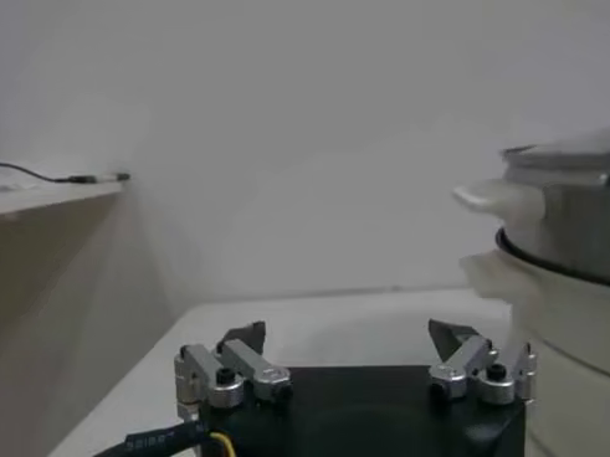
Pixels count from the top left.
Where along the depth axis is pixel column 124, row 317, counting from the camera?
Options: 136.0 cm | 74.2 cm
74.2 cm
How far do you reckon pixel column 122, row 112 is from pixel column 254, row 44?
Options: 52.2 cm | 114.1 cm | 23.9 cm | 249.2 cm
23.9 cm
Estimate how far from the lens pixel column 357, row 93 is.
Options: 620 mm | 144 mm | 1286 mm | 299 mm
620 mm
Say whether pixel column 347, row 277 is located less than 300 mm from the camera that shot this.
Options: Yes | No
No
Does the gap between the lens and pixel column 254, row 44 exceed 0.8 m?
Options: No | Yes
No
